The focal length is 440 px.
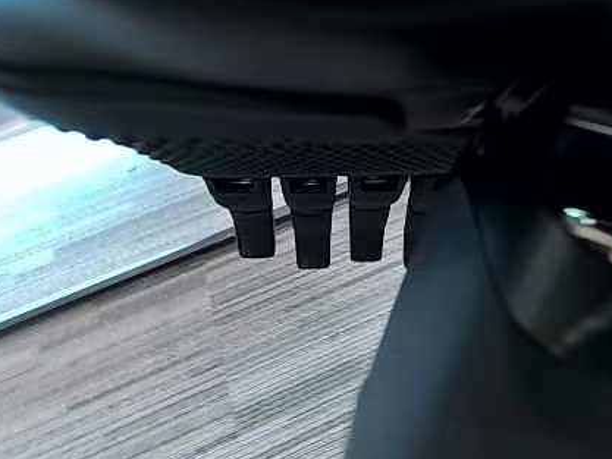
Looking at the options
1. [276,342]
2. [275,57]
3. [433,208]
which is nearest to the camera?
[275,57]

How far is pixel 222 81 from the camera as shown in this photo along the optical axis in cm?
6.1

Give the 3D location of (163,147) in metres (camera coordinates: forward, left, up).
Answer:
(0.078, 0.024, 0.014)

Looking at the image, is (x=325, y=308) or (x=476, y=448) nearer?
(x=476, y=448)

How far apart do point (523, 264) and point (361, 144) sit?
31 millimetres

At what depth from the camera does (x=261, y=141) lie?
0.074 meters

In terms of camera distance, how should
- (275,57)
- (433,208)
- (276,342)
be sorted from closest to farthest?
(275,57)
(433,208)
(276,342)

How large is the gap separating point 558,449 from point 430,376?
0.022m

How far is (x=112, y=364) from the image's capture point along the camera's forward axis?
76.6 cm

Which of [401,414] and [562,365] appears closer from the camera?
[562,365]

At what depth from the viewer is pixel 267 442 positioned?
24.32 inches

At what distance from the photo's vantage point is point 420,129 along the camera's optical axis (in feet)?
0.224

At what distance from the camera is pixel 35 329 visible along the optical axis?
860mm

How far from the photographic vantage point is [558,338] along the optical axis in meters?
0.059

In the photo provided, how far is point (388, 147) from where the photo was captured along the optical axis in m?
0.076

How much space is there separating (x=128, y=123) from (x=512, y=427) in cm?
7.7

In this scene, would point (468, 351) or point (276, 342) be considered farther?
point (276, 342)

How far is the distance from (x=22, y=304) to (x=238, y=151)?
39.67 inches

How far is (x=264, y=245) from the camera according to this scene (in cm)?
15.8

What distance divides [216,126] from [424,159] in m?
0.037

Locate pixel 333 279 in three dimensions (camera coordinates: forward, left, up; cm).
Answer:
(71.7, -4.6, -8.1)

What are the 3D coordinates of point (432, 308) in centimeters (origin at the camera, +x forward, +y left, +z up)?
(7.3, -2.1, -1.3)

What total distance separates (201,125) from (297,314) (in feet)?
2.149
